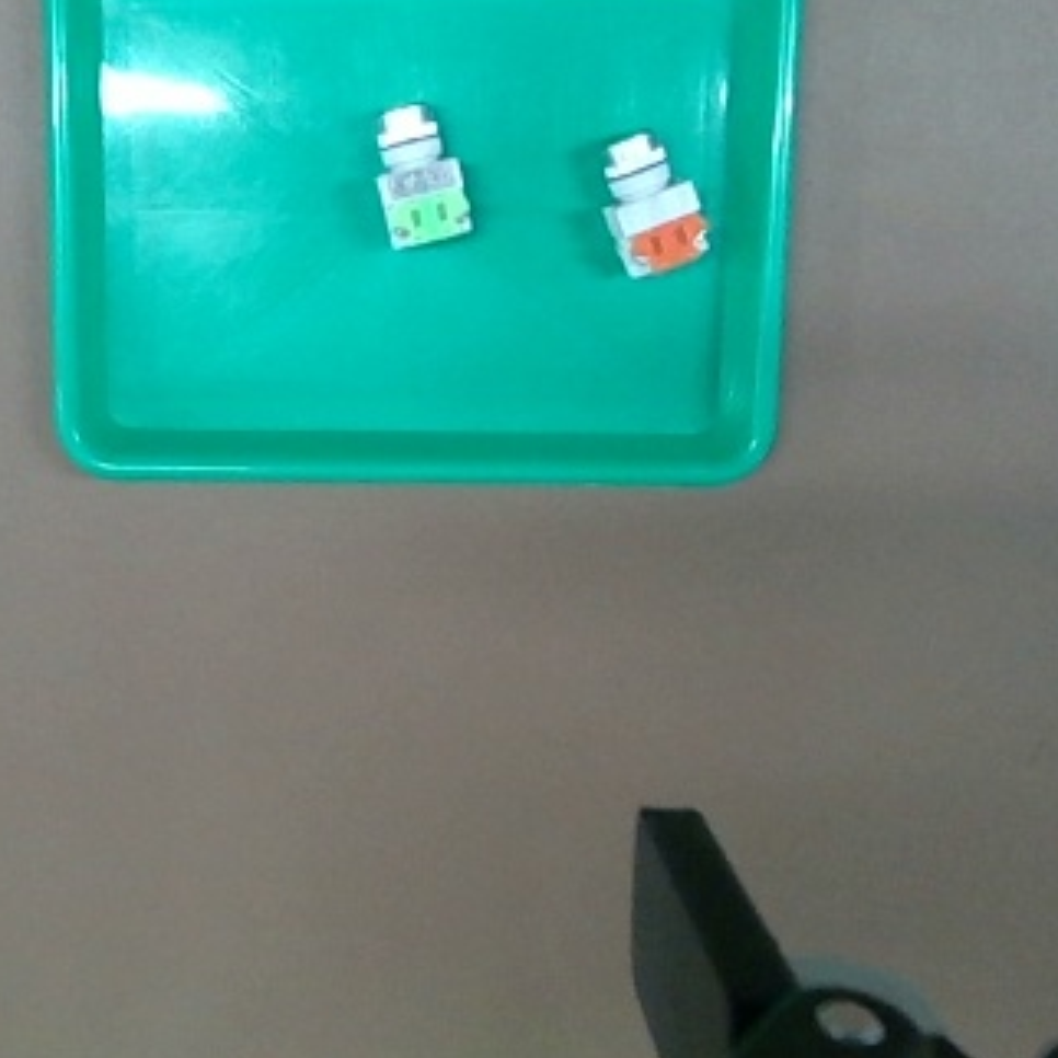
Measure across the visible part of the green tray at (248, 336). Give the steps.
True size ≈ 33.5 cm
Opposite edges: (55, 199), (788, 205)
Apparent size = sqrt((788 - 55)^2 + (205 - 199)^2) = 733 px
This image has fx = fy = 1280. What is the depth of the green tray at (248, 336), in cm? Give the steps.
Distance = focal length * true size / apparent size = 1280 * 33.5 / 733 = 58.5 cm
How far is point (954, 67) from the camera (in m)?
0.595
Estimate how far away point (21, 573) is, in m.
0.631
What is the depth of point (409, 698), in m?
0.642
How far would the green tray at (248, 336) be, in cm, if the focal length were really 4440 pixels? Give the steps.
Distance = focal length * true size / apparent size = 4440 * 33.5 / 733 = 202.9 cm
